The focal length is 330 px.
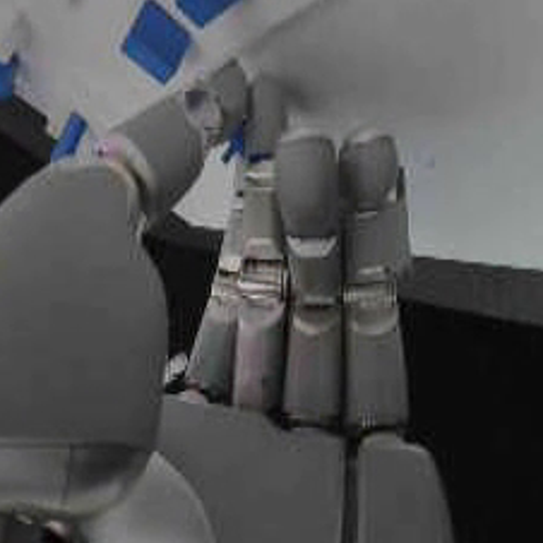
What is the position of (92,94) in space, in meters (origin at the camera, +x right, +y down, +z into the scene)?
(-0.116, -0.094, 0.178)

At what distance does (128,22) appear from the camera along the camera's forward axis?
11.0 centimetres

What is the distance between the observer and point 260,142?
0.359ft

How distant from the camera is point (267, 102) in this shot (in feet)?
0.374

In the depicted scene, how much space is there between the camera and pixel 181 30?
0.331 feet

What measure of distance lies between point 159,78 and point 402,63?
86 mm

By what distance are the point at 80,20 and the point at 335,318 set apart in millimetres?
157

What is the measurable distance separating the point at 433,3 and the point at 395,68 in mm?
26

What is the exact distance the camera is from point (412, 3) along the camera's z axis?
78 mm

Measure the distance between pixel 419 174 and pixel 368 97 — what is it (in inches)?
1.72

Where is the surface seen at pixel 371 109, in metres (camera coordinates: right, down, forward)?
(0.042, -0.049, 0.122)

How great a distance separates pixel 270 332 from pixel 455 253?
14.4 cm

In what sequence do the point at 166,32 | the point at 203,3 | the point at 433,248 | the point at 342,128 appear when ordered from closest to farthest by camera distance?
the point at 203,3
the point at 166,32
the point at 342,128
the point at 433,248

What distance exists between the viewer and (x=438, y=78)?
0.097 meters

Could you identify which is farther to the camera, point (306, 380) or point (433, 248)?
point (433, 248)

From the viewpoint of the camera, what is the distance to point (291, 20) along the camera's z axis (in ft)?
0.319

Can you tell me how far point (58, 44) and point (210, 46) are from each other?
11.5 cm

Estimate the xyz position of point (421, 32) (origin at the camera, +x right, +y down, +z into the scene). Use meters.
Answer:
(0.049, -0.054, 0.085)

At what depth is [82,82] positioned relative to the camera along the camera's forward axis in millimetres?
173

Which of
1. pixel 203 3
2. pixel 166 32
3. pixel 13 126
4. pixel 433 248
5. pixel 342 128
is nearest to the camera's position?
pixel 203 3

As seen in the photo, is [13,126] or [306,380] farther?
[13,126]

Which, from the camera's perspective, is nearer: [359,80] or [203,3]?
[203,3]

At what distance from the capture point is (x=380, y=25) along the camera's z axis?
88mm
